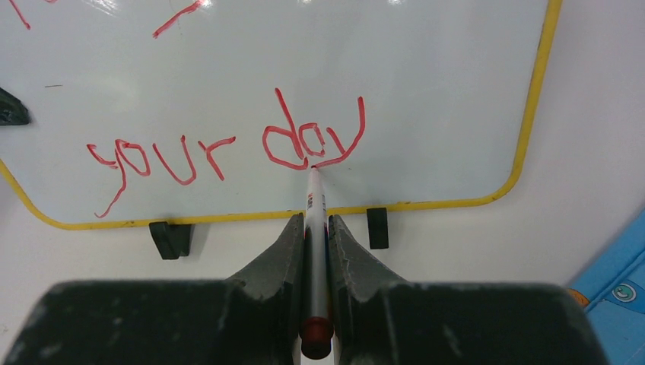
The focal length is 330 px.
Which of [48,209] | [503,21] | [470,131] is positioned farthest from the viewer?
[48,209]

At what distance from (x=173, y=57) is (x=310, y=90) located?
3.21 inches

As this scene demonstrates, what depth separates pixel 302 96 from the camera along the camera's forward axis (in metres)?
0.198

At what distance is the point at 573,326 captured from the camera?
0.102ft

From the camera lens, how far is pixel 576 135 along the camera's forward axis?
10.13 inches

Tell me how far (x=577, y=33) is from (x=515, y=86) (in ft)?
0.601

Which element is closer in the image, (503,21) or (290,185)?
(503,21)

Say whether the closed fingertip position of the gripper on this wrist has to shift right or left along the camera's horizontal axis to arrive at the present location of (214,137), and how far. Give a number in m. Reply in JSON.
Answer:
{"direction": "left", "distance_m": 0.068}

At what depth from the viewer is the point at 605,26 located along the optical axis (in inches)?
11.69

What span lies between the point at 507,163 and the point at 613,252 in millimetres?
92

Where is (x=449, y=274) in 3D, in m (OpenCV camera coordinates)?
(0.090, 0.064, 0.229)

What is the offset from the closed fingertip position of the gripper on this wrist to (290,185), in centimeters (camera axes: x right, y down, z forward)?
(-1.9, -1.5, 8.2)

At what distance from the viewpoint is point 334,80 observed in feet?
0.631

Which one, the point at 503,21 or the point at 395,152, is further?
the point at 395,152

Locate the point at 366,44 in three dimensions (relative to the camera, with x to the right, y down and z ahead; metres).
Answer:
(0.026, -0.077, 0.181)

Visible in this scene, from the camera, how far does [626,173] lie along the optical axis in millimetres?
239

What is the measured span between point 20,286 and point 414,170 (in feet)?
1.065

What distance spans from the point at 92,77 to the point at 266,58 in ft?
0.358

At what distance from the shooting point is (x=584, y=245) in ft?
0.734

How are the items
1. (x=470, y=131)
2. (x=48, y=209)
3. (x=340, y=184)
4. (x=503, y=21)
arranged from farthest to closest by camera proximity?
(x=48, y=209) > (x=340, y=184) > (x=470, y=131) > (x=503, y=21)

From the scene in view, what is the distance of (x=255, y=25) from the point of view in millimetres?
179

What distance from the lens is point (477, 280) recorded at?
228mm

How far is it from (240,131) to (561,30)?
310 millimetres

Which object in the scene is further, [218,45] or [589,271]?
[589,271]

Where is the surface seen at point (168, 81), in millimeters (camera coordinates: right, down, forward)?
(-92, -61, 198)

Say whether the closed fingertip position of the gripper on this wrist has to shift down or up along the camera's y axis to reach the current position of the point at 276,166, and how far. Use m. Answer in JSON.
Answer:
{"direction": "up", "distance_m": 0.028}

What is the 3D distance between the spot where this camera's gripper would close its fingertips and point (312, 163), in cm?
7.7
